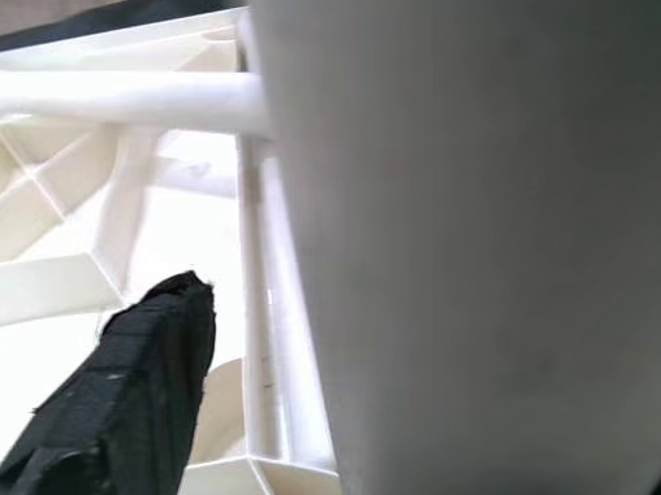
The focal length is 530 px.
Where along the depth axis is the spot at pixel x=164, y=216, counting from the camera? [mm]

272 mm

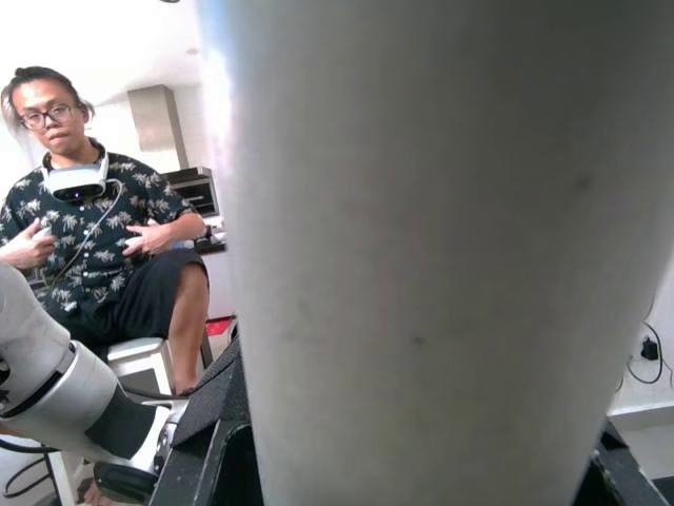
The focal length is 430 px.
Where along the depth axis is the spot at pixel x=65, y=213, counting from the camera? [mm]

1158 mm

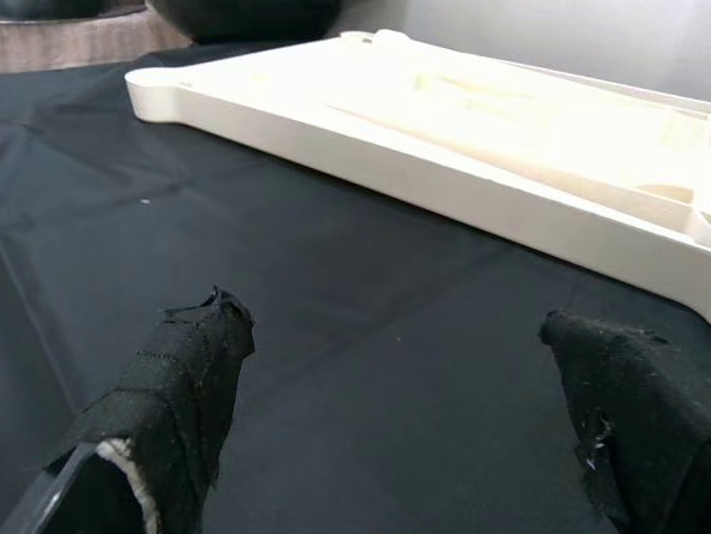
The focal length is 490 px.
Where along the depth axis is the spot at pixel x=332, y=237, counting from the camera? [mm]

307 mm

